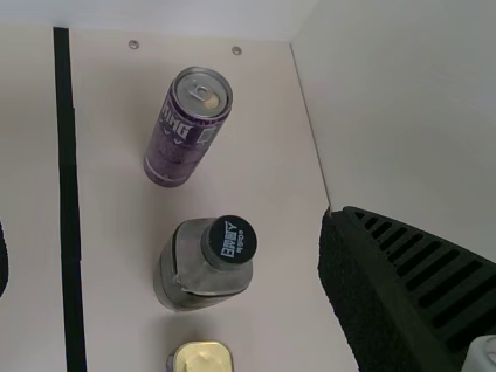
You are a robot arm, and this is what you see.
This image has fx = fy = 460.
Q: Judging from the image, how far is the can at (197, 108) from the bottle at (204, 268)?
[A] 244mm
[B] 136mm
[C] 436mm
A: [B]
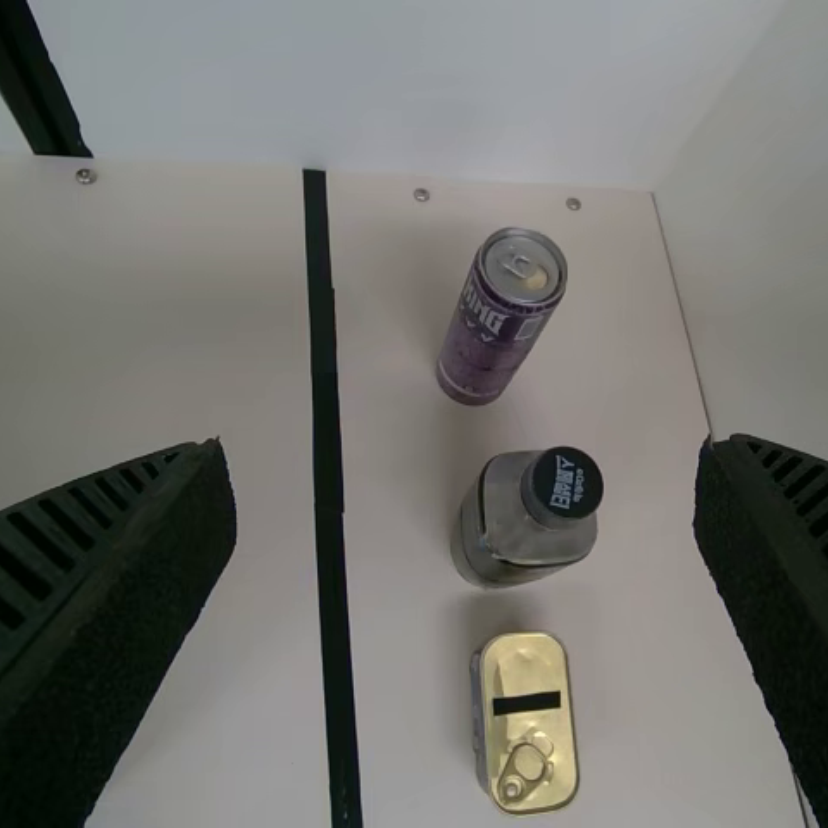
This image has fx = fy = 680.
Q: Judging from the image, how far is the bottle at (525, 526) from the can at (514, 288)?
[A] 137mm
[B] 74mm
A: [A]
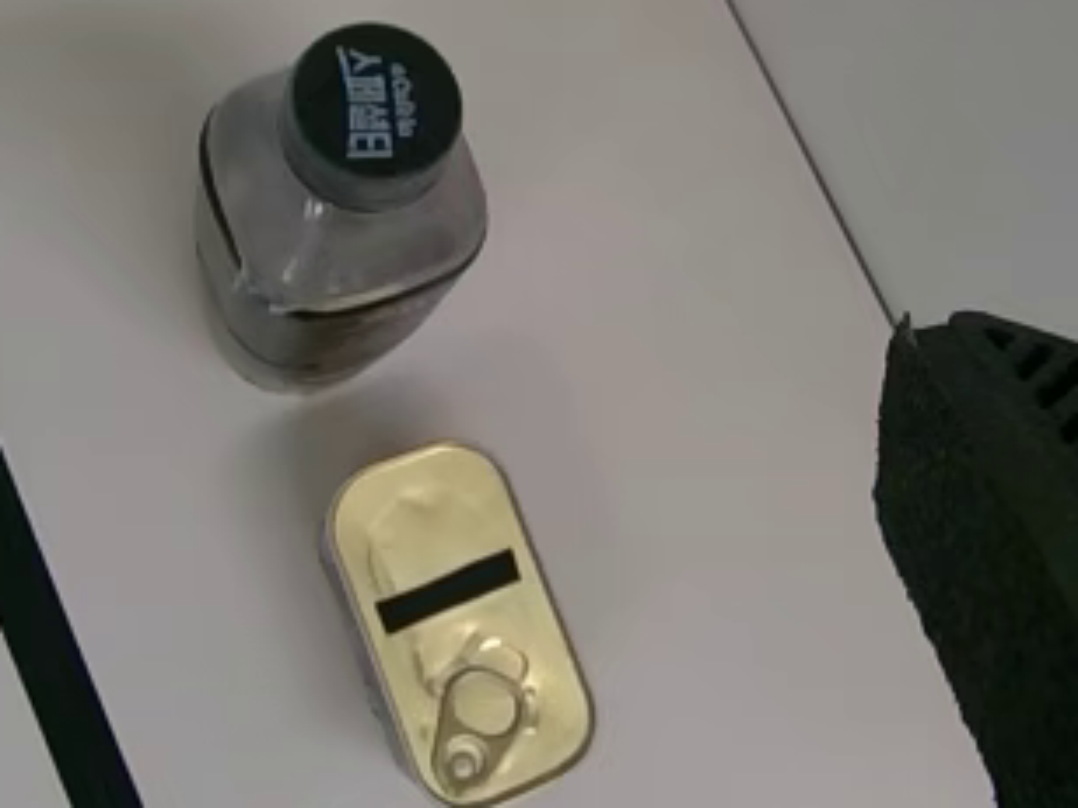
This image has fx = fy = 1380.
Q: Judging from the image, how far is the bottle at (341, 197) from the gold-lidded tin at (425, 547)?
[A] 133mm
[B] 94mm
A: [A]
